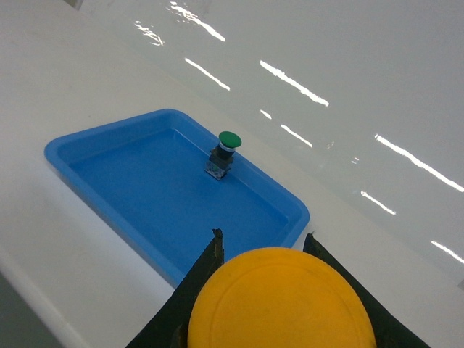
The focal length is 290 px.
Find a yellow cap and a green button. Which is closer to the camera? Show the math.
Yellow cap: at (272, 297), depth ~ 6.2 cm
Green button: at (230, 141), depth ~ 45.4 cm
Comparison: 6.2 < 45.4
Closer: yellow cap
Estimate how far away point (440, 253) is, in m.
0.565
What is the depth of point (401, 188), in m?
0.577
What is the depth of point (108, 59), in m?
0.663
